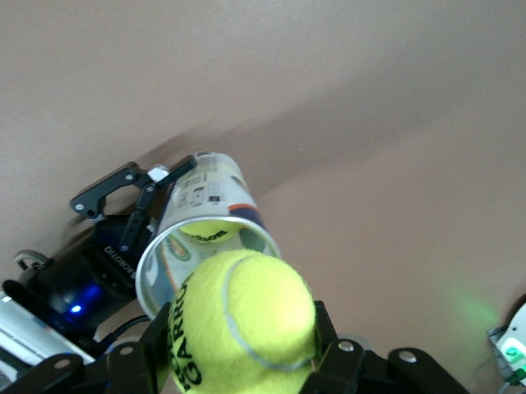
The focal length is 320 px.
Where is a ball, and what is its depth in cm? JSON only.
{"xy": [243, 321], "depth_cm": 11.7}
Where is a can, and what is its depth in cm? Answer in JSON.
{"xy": [210, 233], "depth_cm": 23.4}
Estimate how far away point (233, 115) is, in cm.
33.7
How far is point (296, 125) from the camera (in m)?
0.354
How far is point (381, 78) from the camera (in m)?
0.353
